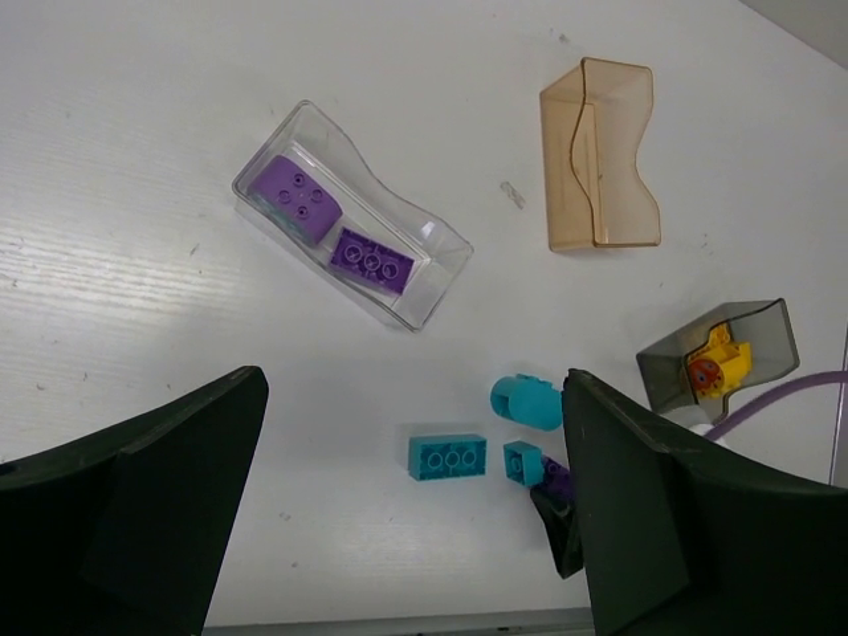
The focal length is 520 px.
Q: will need to grip the purple brick at (286,188), how wide is it
Reply in plain English.
A: The width of the purple brick at (286,188) is 3 centimeters.
Q: dist the small teal brick at (437,456) to the purple brick at (286,188)? Reply in plain English.
A: Going straight from the small teal brick at (437,456) to the purple brick at (286,188) covers 24 centimeters.
Q: Could you tell me how long the purple brick at (286,188) is in the real world? Reply in plain English.
A: At its longest, the purple brick at (286,188) measures roughly 6 centimeters.
